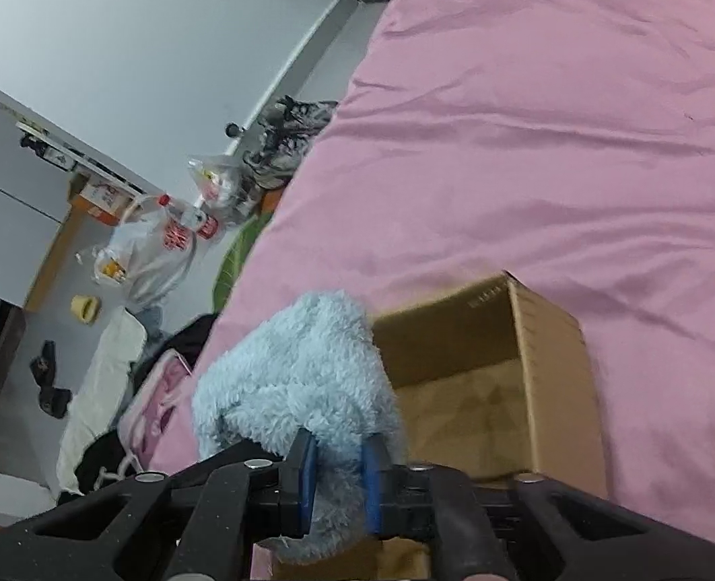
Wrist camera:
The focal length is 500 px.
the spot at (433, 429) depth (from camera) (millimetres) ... 308
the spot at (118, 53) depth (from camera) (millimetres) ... 1100
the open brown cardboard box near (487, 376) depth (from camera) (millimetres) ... 297
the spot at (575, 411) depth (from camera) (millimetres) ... 210
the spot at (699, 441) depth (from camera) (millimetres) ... 206
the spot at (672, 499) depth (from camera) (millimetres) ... 203
